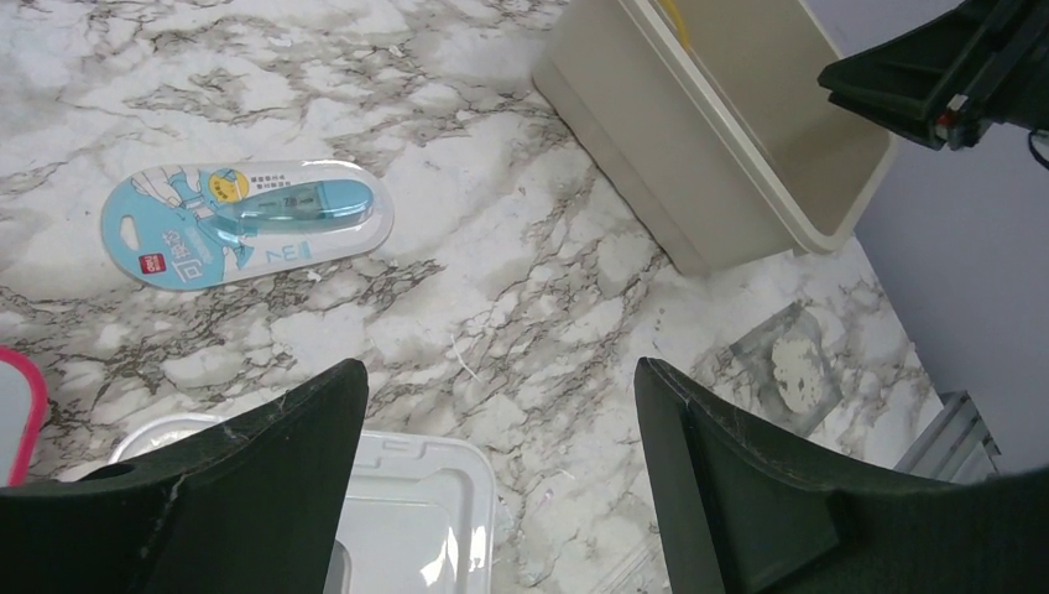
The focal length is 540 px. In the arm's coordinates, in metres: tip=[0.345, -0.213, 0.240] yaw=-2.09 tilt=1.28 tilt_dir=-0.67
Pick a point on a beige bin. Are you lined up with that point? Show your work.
Beige bin: pixel (745, 167)
Going straight down, the gripper lands at: (353, 448)
Offset right in the image ≈ 0.221 m
Offset up in the image ≈ 0.187 m
Image right, in the arm's axes = (cos(yaw), sin(yaw)) = (cos(-2.09), sin(-2.09)) = (-0.496, -0.868)
Image up, in the arm's axes = (-sin(yaw), cos(yaw)) = (0.868, -0.496)
Move = offset right × image right + offset up × image up = 0.221 × (-0.496, -0.868) + 0.187 × (0.868, -0.496) = (0.053, -0.285) m
Target = tip + move = (0.345, -0.213) + (0.053, -0.285) = (0.398, -0.498) m
Distance to move = √(0.053² + (-0.285)²) = 0.290 m
Lined up (within 0.02 m)? 0.290 ≥ 0.02, so no
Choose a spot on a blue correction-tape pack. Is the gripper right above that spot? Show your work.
Blue correction-tape pack: pixel (209, 225)
Going straight down, the gripper lands at: (353, 448)
Offset right in the image ≈ -0.102 m
Offset up in the image ≈ 0.127 m
Image right, in the arm's axes = (cos(yaw), sin(yaw)) = (cos(-2.09), sin(-2.09)) = (-0.496, -0.868)
Image up, in the arm's axes = (-sin(yaw), cos(yaw)) = (0.868, -0.496)
Move = offset right × image right + offset up × image up = -0.102 × (-0.496, -0.868) + 0.127 × (0.868, -0.496) = (0.161, 0.026) m
Target = tip + move = (0.345, -0.213) + (0.161, 0.026) = (0.506, -0.187) m
Distance to move = √(0.161² + 0.026²) = 0.163 m
Lined up (within 0.02 m)? 0.163 ≥ 0.02, so no
